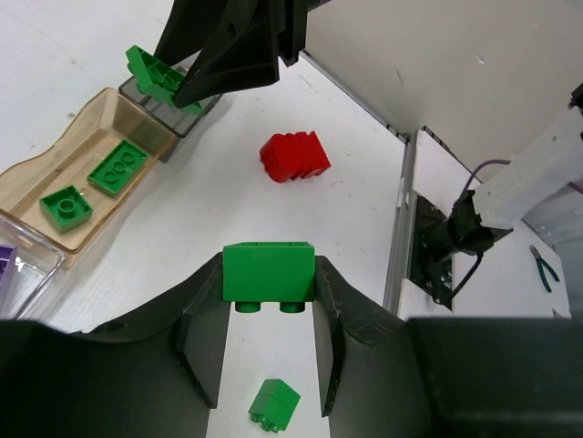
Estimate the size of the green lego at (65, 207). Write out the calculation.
Physical size ≈ 3.6 cm
Opposite edges: (57, 191), (75, 226)
Size in pixels = √((75 − 57)² + (226 − 191)²) = 39 px
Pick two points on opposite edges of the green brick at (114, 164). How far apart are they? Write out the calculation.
Physical size ≈ 3.4 cm
Opposite edges: (106, 157), (130, 178)
Size in pixels = √((130 − 106)² + (178 − 157)²) = 32 px
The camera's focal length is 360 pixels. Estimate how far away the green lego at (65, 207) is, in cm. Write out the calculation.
Depth = focal length × physical size / size in pixels = 360 × 3.6 / 39 = 33.2 cm
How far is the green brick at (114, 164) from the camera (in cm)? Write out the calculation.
Depth = focal length × physical size / size in pixels = 360 × 3.4 / 32 = 38.2 cm
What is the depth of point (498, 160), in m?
0.833
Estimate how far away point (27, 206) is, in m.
0.332
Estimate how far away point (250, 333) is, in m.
0.410
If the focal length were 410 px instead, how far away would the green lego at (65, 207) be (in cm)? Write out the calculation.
Depth = focal length × physical size / size in pixels = 410 × 3.6 / 39 = 37.8 cm
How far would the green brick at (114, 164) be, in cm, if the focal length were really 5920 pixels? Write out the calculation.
Depth = focal length × physical size / size in pixels = 5920 × 3.4 / 32 = 629.0 cm
